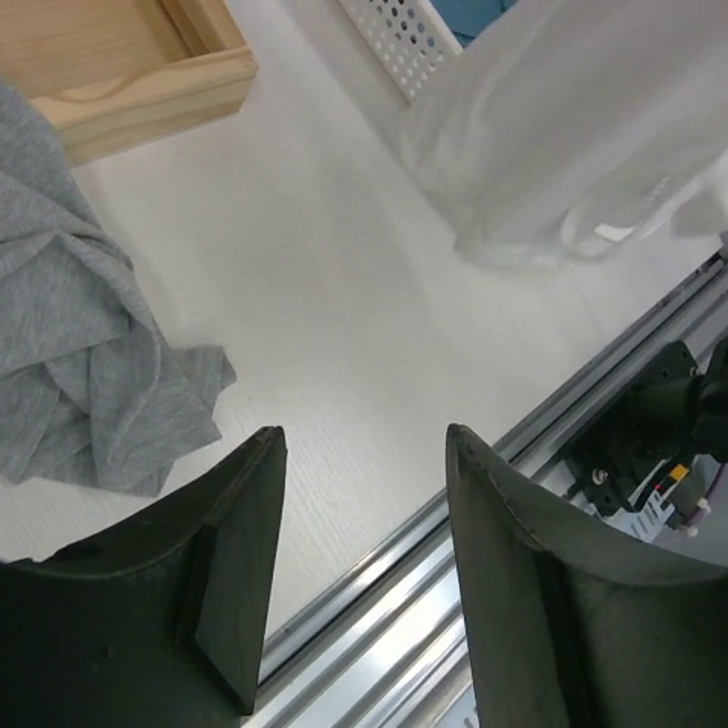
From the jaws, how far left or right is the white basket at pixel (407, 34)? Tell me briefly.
From here, 30 millimetres to the right.
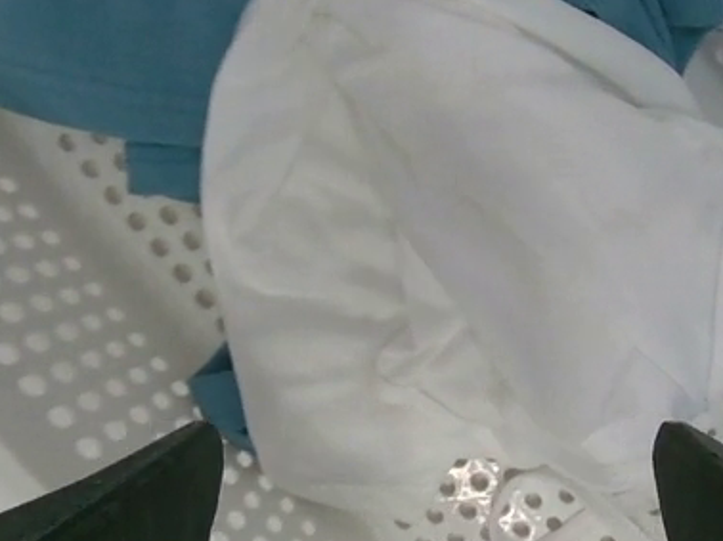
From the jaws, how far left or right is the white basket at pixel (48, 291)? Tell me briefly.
From here, 123 millimetres to the left.
